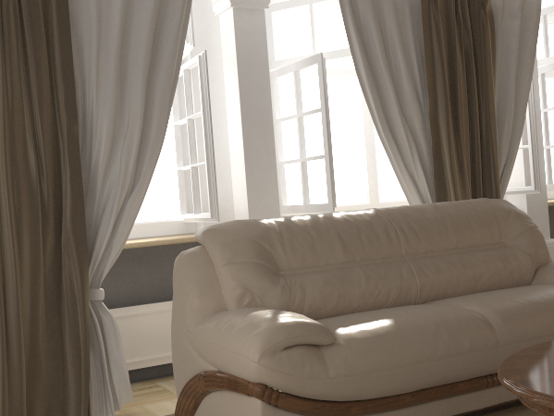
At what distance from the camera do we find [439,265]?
380 cm

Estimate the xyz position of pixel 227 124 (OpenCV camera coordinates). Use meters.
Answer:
(-0.29, -0.49, 4.86)

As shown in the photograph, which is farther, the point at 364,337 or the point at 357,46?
the point at 357,46

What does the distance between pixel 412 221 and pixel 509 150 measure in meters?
1.56

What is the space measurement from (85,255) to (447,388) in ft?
5.79

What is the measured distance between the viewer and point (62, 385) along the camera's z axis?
391cm

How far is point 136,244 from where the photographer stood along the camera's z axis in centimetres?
453

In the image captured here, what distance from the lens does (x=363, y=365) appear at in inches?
116

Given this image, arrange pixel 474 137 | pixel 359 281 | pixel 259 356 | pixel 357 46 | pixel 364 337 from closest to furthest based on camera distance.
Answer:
pixel 259 356, pixel 364 337, pixel 359 281, pixel 357 46, pixel 474 137

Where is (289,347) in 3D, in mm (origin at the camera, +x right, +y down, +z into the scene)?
(43, 488, 2889)

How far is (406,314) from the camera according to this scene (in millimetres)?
3252

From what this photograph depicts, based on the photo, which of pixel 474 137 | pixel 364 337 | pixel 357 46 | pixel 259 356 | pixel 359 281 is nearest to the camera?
pixel 259 356

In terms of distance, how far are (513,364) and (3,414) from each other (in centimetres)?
224

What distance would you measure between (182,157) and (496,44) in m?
2.07

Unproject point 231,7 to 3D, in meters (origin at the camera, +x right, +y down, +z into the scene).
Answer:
(-0.26, -1.14, 4.68)

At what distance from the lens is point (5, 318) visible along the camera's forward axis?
3.70 metres

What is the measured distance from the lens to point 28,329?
3.76 m

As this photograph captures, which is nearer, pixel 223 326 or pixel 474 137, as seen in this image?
pixel 223 326

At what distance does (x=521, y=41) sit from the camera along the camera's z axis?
5210mm

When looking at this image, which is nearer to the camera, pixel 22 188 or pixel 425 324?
pixel 425 324

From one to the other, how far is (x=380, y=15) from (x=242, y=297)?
2136 mm

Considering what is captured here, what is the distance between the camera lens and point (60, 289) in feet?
12.9

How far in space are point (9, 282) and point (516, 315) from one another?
7.17 feet
